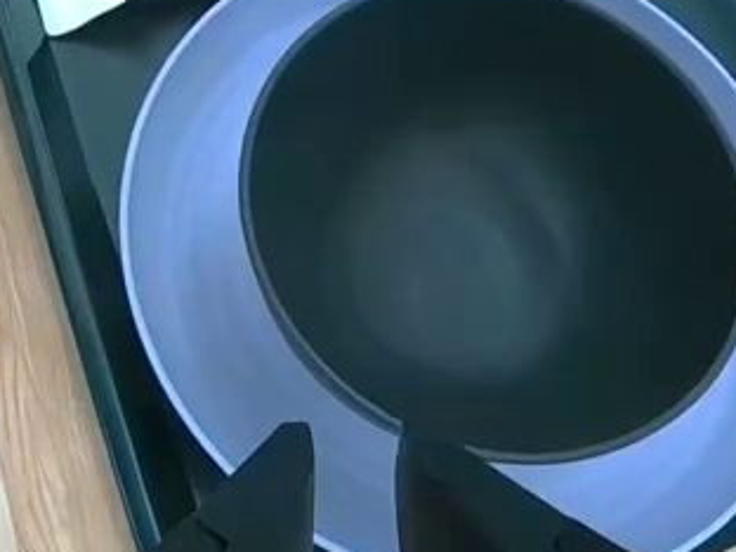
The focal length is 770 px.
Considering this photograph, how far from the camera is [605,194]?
27.2cm

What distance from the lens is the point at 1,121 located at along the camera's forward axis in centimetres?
28.9

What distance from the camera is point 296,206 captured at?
9.48 inches

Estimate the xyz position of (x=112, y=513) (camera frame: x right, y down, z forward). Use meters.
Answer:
(-0.086, 0.079, 0.245)

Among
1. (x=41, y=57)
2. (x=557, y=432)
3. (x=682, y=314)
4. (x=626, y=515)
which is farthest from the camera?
(x=41, y=57)

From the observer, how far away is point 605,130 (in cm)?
26.8

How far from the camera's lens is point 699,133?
24.8 cm

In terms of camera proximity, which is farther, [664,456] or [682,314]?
[664,456]

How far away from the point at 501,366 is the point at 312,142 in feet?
0.322

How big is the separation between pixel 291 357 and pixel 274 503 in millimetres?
197

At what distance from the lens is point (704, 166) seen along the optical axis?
24.9 centimetres

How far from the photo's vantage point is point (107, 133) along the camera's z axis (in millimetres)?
294

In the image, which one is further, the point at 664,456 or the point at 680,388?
the point at 664,456

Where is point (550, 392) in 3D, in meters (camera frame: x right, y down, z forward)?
(0.056, 0.037, 0.245)

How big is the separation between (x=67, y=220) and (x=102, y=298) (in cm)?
3.0

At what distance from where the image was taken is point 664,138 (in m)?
0.256

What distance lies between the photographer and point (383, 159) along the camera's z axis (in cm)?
27.2

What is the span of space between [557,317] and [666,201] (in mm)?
50

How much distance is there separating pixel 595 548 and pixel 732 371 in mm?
251

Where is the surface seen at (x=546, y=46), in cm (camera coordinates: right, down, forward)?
(5.7, -7.4, 26.0)

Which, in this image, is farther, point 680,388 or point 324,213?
point 324,213

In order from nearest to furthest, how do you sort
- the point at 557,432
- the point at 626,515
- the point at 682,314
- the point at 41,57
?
the point at 557,432, the point at 682,314, the point at 626,515, the point at 41,57

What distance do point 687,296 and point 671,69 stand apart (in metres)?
0.070
